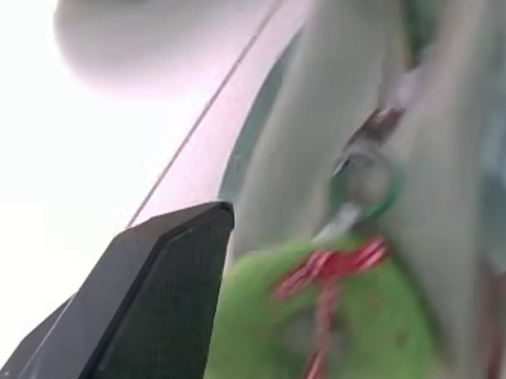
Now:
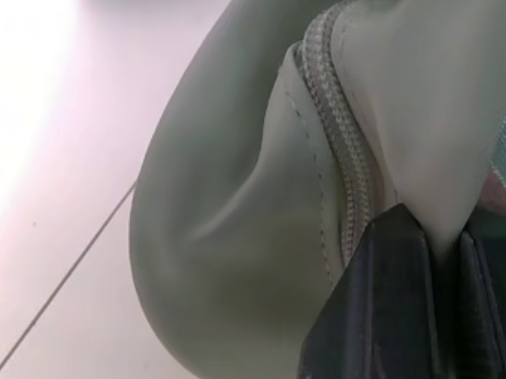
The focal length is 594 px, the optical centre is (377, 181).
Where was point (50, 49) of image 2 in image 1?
[40, 119]
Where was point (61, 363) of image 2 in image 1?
out of view
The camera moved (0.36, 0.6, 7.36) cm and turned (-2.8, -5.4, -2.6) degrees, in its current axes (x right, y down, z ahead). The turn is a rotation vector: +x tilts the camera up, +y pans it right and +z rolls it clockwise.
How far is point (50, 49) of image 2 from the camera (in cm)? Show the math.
In image 1: (40, 119)
Lens distortion: too large to triangulate
Estimated depth ≈ 35.3 cm
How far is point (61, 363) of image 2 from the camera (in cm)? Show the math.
In image 1: out of view, so can't triangulate
Estimated depth ≈ 24.0 cm
